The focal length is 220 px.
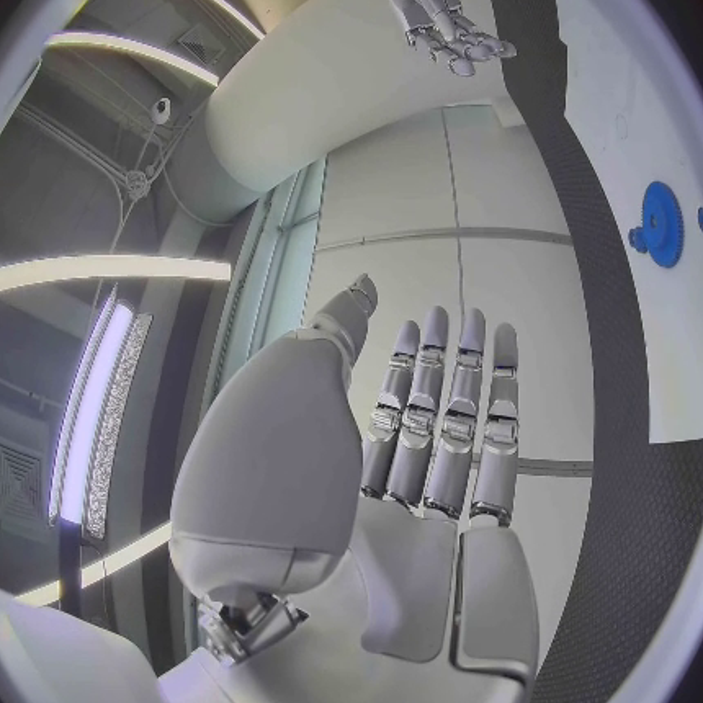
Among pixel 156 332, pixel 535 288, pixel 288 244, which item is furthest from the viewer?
pixel 288 244

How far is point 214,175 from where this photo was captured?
1.178 m

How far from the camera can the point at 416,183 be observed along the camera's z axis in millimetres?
1207

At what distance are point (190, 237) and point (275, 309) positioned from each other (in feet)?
2.738

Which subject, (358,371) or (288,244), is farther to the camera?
(288,244)

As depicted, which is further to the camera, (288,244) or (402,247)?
(288,244)

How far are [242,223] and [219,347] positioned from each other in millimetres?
838

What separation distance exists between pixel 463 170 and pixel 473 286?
0.651m

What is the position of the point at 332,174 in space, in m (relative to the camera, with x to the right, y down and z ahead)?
(-0.135, -1.100, 1.523)

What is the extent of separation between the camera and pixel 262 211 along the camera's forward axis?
1600mm

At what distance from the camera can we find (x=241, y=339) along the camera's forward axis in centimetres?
149.8

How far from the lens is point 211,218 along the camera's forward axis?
57.05 inches

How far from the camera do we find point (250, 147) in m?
1.093

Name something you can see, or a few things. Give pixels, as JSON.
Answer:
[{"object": "knob", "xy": [662, 223]}]

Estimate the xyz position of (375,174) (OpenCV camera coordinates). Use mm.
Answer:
(169, -974, 1351)

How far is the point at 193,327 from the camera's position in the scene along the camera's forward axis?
4.699 ft

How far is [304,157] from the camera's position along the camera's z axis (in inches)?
48.49

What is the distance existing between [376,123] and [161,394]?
2032 mm
